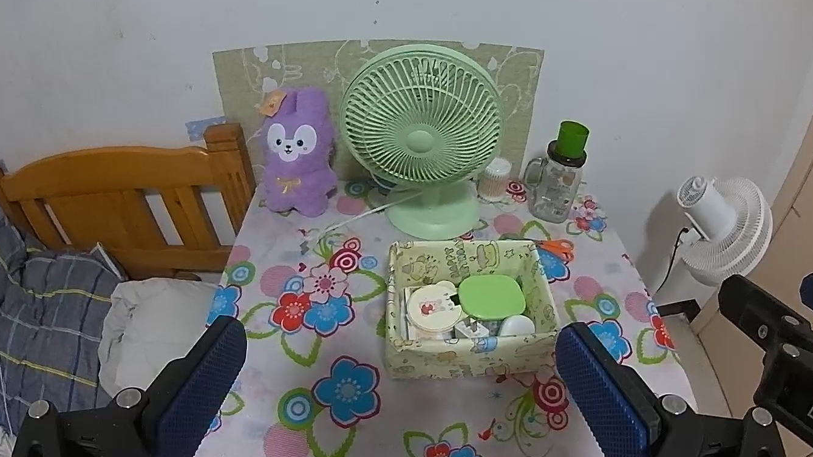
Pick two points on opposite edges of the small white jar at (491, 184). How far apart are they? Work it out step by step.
Physical span ≈ 8.6 cm
Edge pixels: (486, 200), (501, 158)
Span in pixels = sqrt((501 - 486)^2 + (200 - 158)^2) = 45 px
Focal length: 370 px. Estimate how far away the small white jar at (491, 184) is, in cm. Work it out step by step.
Depth = focal length * physical span / span in pixels = 370 * 8.6 / 45 = 70.7 cm
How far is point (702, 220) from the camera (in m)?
0.649
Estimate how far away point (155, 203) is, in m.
0.754
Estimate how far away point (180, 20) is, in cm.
51.3
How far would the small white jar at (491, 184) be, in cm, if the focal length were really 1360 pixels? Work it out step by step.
Depth = focal length * physical span / span in pixels = 1360 * 8.6 / 45 = 259.9 cm
